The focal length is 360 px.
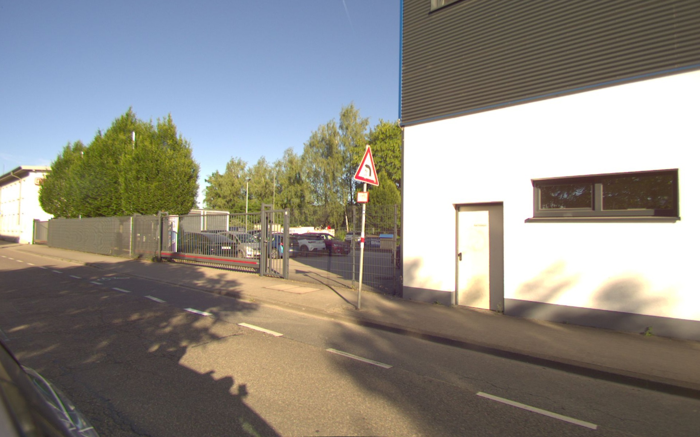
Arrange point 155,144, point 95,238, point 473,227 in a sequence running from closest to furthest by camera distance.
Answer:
point 473,227, point 155,144, point 95,238

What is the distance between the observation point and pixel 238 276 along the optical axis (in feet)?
39.0

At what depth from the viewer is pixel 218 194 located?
220 feet

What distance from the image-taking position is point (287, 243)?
10.7 m

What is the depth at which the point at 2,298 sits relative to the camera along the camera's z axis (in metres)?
7.88

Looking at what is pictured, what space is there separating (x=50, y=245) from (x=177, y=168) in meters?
17.3

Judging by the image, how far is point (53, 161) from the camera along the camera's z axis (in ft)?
88.8

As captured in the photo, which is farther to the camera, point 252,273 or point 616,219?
point 252,273

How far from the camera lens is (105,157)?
66.6ft

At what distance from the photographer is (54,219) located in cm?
2830

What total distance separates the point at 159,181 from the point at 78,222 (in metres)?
9.98

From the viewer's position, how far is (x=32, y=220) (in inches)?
1272

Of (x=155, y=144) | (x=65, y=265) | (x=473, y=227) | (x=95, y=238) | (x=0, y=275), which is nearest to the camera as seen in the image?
(x=473, y=227)

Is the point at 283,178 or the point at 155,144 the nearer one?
the point at 155,144

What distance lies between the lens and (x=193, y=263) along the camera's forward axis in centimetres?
1759

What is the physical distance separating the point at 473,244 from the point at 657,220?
2.90 m

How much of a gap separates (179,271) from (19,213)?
32.2 metres

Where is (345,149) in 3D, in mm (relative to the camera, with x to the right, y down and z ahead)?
(171, -9430, 51679)

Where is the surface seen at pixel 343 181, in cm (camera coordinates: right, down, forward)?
(-20, -485, 5038)

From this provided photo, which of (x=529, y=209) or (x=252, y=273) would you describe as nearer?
(x=529, y=209)

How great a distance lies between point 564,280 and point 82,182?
23.4 meters

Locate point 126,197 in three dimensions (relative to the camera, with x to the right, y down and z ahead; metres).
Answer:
(-12.99, -1.16, 21.63)

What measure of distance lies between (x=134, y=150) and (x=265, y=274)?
1190 cm
